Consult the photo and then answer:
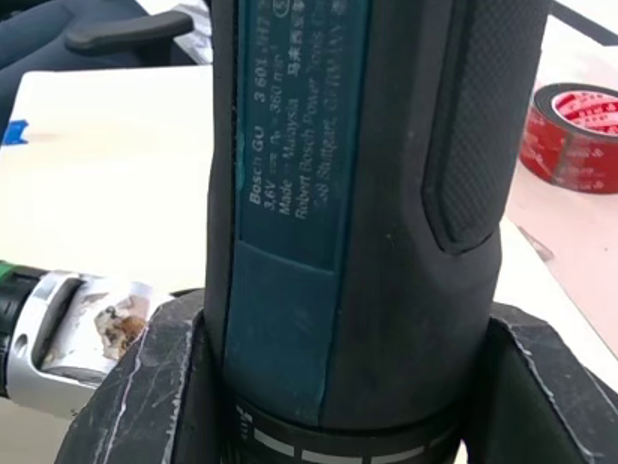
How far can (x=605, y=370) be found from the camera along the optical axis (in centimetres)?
33.5

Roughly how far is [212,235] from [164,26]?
3.465 ft

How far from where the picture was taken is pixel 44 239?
39.1 cm

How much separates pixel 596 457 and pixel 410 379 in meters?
0.020

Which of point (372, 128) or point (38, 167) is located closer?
point (372, 128)

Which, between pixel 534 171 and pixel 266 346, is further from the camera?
pixel 534 171

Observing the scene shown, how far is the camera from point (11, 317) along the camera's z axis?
0.710 feet

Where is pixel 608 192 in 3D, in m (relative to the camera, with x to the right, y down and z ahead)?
(0.243, -0.032, 0.481)

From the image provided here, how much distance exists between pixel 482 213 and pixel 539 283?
13.90 inches

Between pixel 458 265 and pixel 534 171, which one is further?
pixel 534 171

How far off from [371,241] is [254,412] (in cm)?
2.9

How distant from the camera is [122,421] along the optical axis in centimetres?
6.1

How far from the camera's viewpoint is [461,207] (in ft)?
0.204

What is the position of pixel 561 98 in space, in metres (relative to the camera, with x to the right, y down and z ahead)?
(0.218, -0.115, 0.512)

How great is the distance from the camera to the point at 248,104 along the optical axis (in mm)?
61

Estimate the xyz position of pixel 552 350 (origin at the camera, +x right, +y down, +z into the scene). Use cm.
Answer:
(3.0, 1.5, 7.2)

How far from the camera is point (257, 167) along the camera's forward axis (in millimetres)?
62

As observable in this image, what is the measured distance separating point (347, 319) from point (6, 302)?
0.196 m

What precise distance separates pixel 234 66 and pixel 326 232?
0.064 feet

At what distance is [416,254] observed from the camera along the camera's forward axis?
6.2 centimetres

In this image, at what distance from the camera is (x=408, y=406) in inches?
2.78
